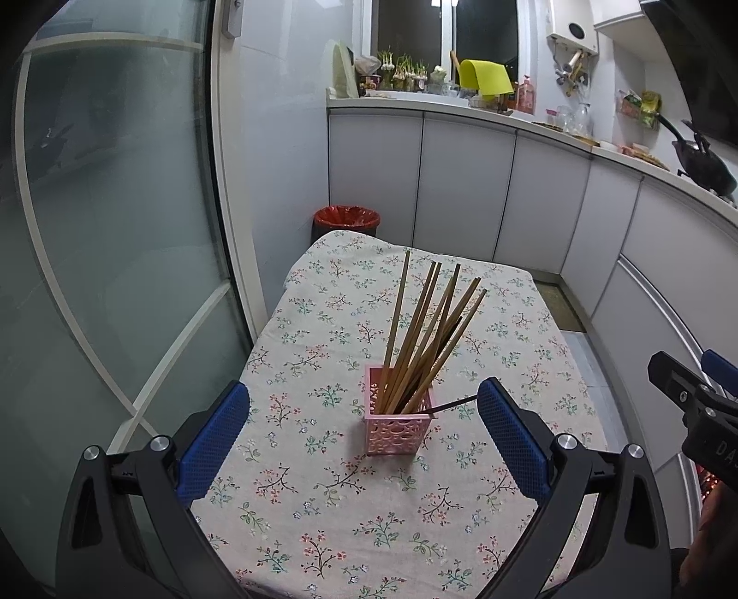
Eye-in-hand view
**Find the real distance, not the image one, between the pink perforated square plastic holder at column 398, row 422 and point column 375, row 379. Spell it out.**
Seven centimetres

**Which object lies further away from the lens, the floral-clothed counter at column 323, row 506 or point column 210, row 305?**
Point column 210, row 305

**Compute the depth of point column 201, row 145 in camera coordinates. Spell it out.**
Twenty-nine centimetres

